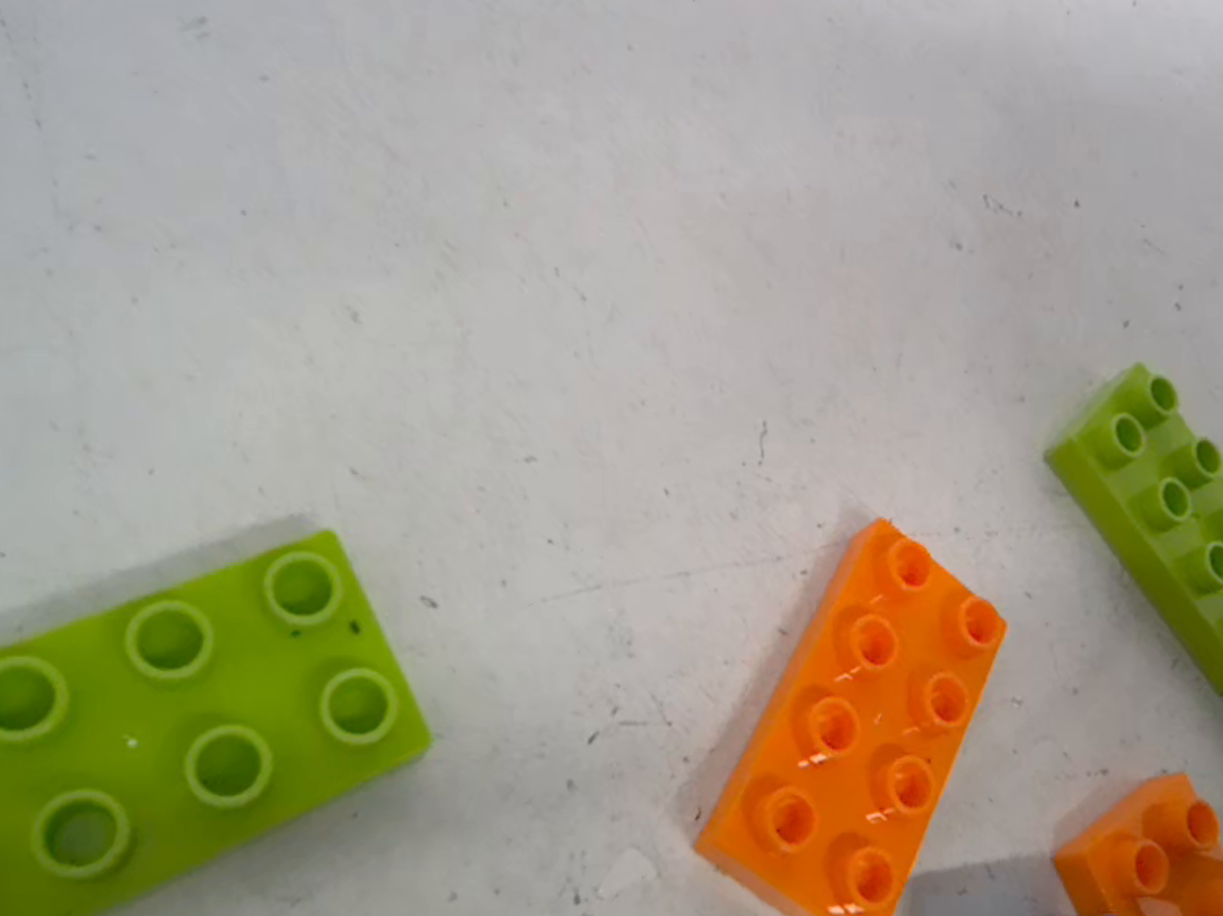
1. Say someone nudges the lime-green brick at 11,792 straight toward the middle of the picture. Would it slide left or right?
right
2. If a grasp were aimed at the exact centre of this view, on which side of the gripper would the lime-green brick at 11,792 be, right or left?
left
